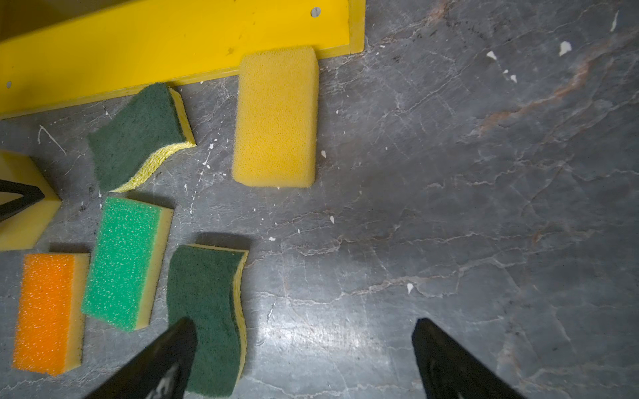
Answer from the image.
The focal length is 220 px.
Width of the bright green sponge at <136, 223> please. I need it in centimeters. 7.1 cm
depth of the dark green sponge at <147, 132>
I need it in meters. 0.227 m
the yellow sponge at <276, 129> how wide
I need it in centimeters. 7.1 cm
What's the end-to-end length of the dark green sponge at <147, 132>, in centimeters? 11.7 cm
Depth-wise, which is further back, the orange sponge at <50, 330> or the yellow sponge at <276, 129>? The orange sponge
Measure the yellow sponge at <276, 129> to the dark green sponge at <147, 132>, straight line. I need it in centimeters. 14.0 cm
